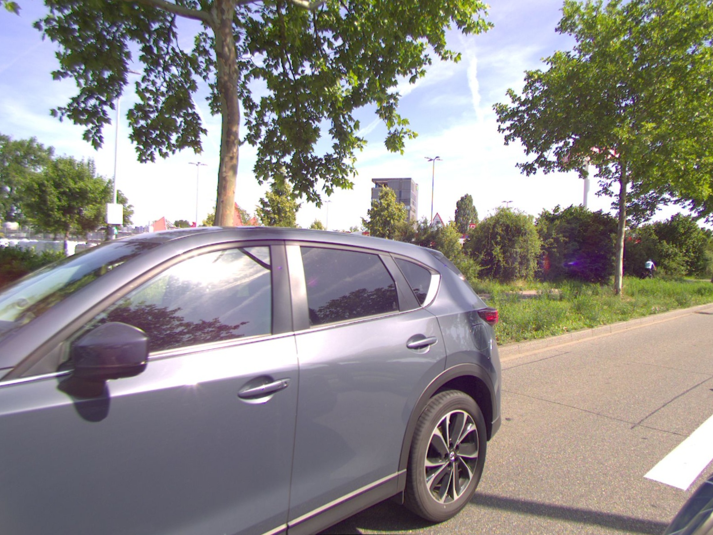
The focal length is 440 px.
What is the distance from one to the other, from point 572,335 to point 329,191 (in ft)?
18.3

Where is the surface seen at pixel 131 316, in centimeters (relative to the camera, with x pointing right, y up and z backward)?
(-149, -31, -296)

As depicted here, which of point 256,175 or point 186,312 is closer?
point 186,312

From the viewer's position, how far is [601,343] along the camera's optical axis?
8356 mm

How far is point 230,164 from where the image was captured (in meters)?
5.90

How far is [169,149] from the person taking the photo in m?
7.93

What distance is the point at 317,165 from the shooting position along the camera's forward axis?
8536 mm

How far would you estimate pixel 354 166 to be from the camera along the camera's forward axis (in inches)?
313

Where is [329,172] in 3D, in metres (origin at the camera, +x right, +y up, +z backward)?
(-0.52, 1.73, -8.37)

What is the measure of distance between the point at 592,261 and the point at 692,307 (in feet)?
54.6

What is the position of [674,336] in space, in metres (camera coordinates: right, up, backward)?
(6.61, -1.38, -9.13)

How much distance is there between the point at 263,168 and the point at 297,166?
116cm

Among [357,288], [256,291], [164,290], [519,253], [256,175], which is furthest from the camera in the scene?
[519,253]

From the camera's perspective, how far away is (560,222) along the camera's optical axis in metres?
26.1

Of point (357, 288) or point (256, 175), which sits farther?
point (256, 175)

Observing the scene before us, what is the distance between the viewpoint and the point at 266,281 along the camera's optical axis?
95.3 inches

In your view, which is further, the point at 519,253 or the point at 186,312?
the point at 519,253

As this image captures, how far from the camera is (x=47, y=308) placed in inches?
104

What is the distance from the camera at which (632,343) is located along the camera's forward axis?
8410mm

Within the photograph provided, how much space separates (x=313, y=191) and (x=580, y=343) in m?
5.84

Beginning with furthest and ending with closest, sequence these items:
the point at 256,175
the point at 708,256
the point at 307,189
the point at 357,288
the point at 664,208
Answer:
the point at 708,256 → the point at 664,208 → the point at 256,175 → the point at 307,189 → the point at 357,288

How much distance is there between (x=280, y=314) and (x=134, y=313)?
3.68 ft

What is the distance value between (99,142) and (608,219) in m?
30.8
